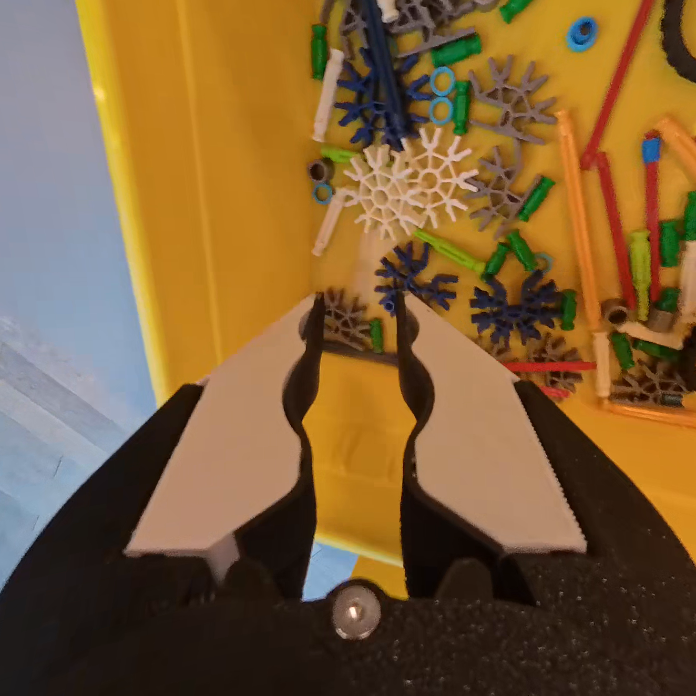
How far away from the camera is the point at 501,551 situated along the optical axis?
6.2cm

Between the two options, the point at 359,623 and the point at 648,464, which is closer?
the point at 359,623

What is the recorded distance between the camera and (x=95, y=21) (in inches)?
3.50

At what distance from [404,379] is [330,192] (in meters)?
0.107

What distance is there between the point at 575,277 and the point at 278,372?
13.8 cm

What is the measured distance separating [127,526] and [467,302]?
0.525 feet

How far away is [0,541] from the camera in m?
2.074

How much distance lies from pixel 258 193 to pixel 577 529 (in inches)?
5.45

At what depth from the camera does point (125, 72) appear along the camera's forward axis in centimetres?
9.6

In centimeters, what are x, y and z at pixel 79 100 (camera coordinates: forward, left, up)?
(20.6, 12.6, 11.7)

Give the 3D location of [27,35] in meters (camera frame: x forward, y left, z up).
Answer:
(0.199, 0.145, 0.142)

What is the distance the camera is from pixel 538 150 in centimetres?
15.6

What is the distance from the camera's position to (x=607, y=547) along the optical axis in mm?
62

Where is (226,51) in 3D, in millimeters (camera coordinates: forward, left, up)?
(121, 34, 84)

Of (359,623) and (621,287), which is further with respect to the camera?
(621,287)

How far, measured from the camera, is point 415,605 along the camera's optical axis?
53 mm

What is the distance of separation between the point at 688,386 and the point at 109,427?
158.6cm

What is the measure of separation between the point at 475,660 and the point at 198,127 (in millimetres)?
131

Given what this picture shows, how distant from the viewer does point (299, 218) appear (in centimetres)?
18.4

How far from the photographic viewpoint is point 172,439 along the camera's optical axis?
8.3 centimetres
